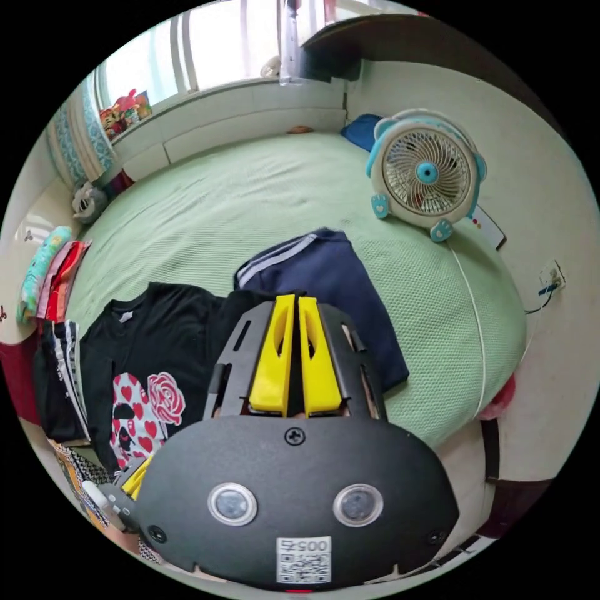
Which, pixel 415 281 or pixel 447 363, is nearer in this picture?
pixel 447 363

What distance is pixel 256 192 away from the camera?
0.507 metres

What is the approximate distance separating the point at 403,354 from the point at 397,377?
5.3 centimetres

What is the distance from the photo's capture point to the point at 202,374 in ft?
0.875

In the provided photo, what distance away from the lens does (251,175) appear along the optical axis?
1.900ft

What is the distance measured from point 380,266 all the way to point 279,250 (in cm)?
21.9

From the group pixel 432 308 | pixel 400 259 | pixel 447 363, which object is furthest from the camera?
pixel 400 259

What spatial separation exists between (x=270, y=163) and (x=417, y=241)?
686 mm

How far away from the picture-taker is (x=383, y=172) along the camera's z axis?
13.67 inches

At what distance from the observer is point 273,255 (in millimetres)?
313

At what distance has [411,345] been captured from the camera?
0.286m

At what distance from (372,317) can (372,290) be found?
5.0 cm

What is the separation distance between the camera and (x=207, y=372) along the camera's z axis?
0.877ft

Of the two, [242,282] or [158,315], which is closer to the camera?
[242,282]

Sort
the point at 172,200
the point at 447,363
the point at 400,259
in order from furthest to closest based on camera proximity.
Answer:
the point at 172,200 > the point at 400,259 > the point at 447,363

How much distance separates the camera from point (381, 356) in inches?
10.24

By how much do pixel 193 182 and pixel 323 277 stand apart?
2.788 ft

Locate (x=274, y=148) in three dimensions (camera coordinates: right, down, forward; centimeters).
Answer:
(-15.7, -86.7, 74.2)

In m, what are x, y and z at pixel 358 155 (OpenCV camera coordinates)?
(0.286, -0.756, 0.674)

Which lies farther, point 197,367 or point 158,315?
point 158,315

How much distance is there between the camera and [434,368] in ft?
0.867

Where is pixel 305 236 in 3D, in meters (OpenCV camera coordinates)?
(0.007, -0.134, 0.334)

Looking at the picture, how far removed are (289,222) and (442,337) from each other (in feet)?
1.450
